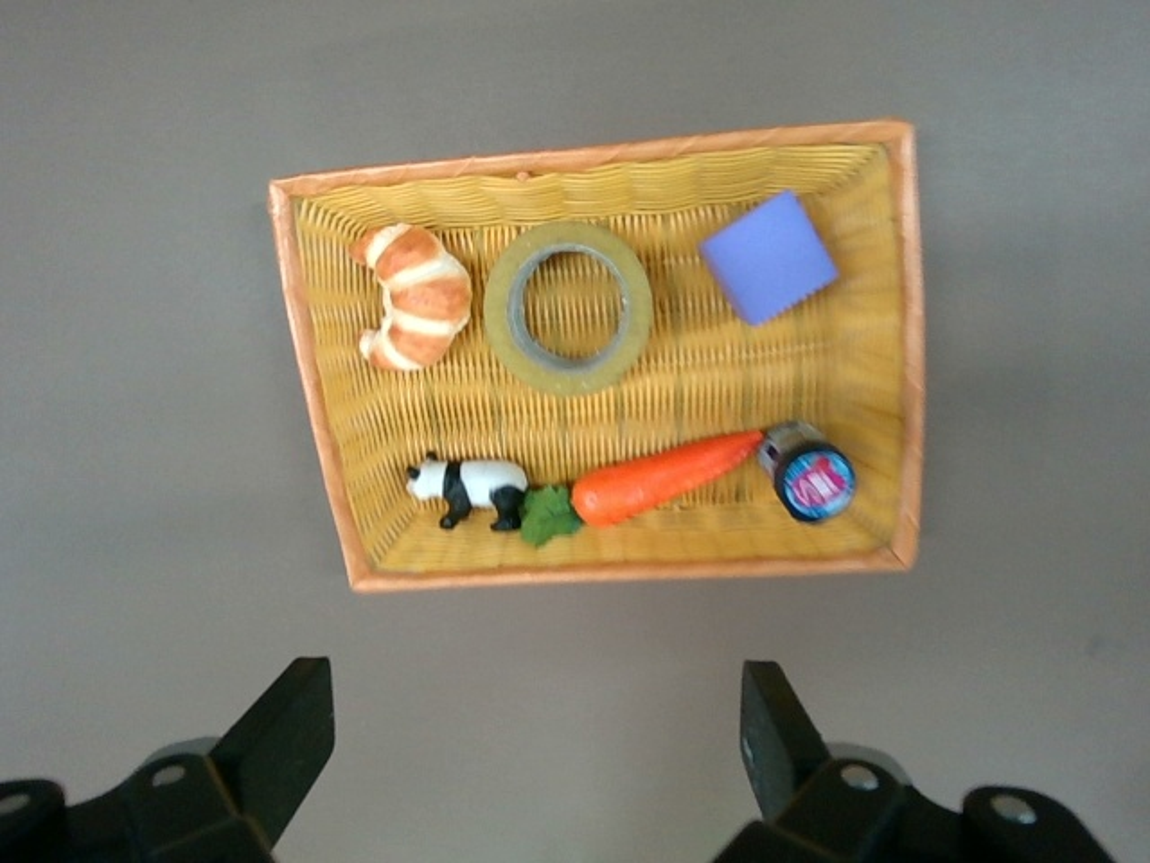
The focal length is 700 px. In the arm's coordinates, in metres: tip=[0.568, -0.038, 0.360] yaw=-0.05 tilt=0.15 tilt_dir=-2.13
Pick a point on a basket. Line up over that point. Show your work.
Basket: at (836, 364)
Going straight down, the gripper lands at: (602, 417)
Gap right in the picture ≈ 0.165 m
Gap up in the picture ≈ 0.039 m
Picture right, in the arm's axes = (cos(yaw), sin(yaw)) = (cos(-0.05), sin(-0.05)) = (0.999, -0.050)
Picture up, in the arm's axes = (-sin(yaw), cos(yaw)) = (0.050, 0.999)
Move = gap right · picture right + gap up · picture up = 0.165 · (0.999, -0.050) + 0.039 · (0.050, 0.999) = (0.167, 0.031) m
Goal = tip + move = (0.568, -0.038) + (0.167, 0.031) = (0.735, -0.007) m
Distance to move = √(0.167² + 0.031²) = 0.170 m
Lined up before the move (within 0.02 m)? 0.170 ≥ 0.02, so no
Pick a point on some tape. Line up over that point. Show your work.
Tape: at (552, 373)
Going straight down, the gripper lands at: (602, 417)
Gap right in the picture ≈ -0.031 m
Gap up in the picture ≈ 0.039 m
Picture right, in the arm's axes = (cos(yaw), sin(yaw)) = (cos(-0.05), sin(-0.05)) = (0.999, -0.050)
Picture up, in the arm's axes = (-sin(yaw), cos(yaw)) = (0.050, 0.999)
Move = gap right · picture right + gap up · picture up = -0.031 · (0.999, -0.050) + 0.039 · (0.050, 0.999) = (-0.029, 0.041) m
Goal = tip + move = (0.568, -0.038) + (-0.029, 0.041) = (0.539, 0.003) m
Distance to move = √((-0.029)² + 0.041²) = 0.050 m
Lined up before the move (within 0.02 m)? 0.050 ≥ 0.02, so no
